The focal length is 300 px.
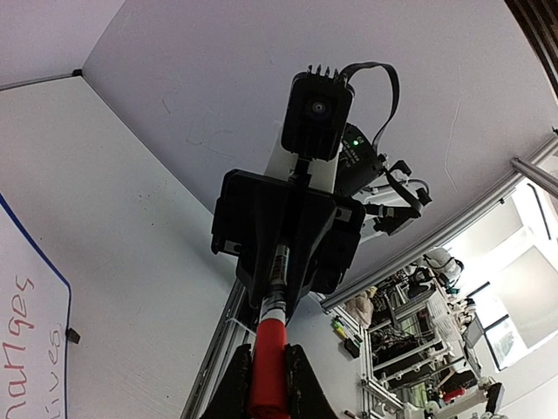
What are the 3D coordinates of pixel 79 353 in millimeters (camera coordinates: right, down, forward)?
(-275, 213, 328)

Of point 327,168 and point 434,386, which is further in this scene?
point 434,386

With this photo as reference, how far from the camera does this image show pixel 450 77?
577 mm

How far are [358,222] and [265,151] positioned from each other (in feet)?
1.859

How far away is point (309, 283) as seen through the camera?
182 millimetres

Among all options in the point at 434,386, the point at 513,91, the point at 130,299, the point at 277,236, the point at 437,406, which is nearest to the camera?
the point at 277,236

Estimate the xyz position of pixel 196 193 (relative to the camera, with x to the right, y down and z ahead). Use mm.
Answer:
(-212, -31, 823)

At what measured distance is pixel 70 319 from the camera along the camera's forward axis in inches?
13.70

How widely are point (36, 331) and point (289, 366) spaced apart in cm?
30.0

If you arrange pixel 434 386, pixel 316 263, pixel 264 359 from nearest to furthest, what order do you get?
pixel 264 359 → pixel 316 263 → pixel 434 386

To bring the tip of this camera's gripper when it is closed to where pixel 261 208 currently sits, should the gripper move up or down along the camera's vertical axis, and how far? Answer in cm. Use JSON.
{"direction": "up", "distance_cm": 5.0}

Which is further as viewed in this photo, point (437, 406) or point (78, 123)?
point (437, 406)

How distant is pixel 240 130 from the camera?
0.730 meters

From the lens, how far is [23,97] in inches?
18.72

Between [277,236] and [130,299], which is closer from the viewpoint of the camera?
[277,236]

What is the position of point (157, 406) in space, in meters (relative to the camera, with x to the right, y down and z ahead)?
(-0.176, 0.312, 0.363)

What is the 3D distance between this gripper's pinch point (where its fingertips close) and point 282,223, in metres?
0.082

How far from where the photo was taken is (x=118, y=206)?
0.556 m

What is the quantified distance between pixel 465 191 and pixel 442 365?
101.40 inches

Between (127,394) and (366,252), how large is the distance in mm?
694

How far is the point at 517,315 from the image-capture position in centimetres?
313.9

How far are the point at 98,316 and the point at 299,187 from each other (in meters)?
0.396

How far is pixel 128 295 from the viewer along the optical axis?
0.457 meters

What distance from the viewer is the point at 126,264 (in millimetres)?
493

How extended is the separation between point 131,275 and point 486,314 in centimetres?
495.3

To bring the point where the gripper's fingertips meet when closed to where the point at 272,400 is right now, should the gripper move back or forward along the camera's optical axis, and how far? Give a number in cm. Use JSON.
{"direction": "back", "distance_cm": 2.8}

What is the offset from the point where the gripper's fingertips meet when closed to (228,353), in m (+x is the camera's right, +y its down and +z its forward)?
(-0.084, 0.239, 0.435)
